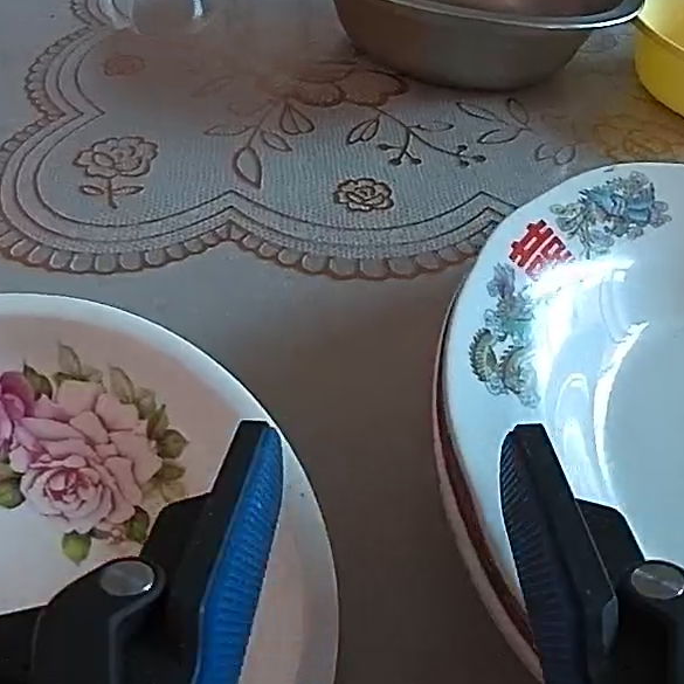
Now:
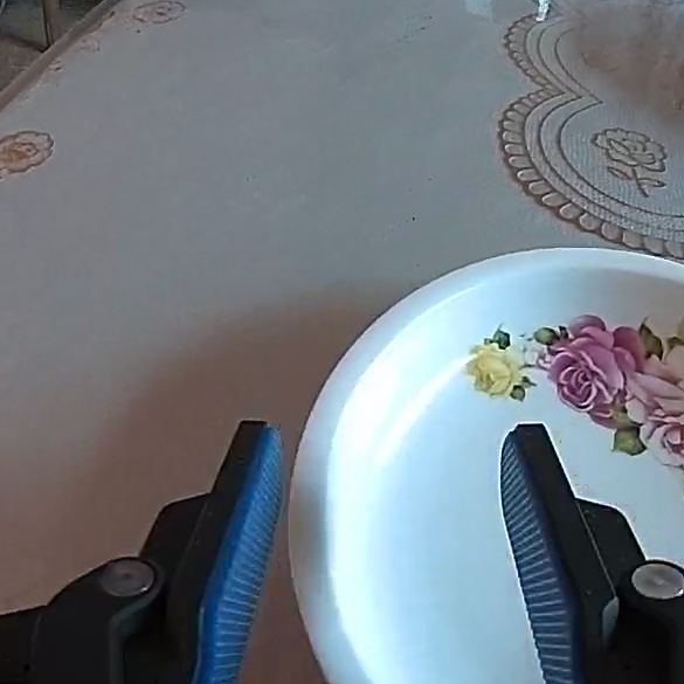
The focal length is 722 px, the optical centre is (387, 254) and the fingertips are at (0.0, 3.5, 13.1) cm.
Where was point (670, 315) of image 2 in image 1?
[47, 350]
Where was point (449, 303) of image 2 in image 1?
out of view
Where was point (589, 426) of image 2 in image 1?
out of view
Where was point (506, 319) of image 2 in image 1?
out of view
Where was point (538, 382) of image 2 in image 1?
out of view
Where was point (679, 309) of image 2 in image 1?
[53, 343]
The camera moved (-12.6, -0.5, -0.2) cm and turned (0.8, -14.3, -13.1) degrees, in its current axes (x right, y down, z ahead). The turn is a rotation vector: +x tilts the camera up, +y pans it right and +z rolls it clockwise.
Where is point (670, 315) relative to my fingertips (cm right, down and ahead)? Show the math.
Same point in image 1: (47, 350)
Lens distortion: too large to triangulate
Estimated depth ~ 18.9 cm
Right of the camera ~ 7.9 cm
Down from the camera ~ 1.7 cm
From the fingertips = (right, down, depth) - fingertips = (7.9, 1.7, 18.9) - (0.0, 3.5, 13.1) = (7.9, -1.8, 5.8) cm
Between the fingers? no
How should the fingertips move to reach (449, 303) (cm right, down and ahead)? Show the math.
Same point in image 1: out of view, so can't triangulate
Estimated depth ~ 17.2 cm
Right of the camera = (x - centre x) * depth / focal length = (449 - 387) * 17.2 / 722 = 1.5 cm
Down from the camera = (y - centre y) * depth / focal length = (303 - 254) * 17.2 / 722 = 1.2 cm
From the fingertips = (right, down, depth) - fingertips = (1.5, 1.2, 17.2) - (0.0, 3.5, 13.1) = (1.5, -2.3, 4.1) cm
Between the fingers? no
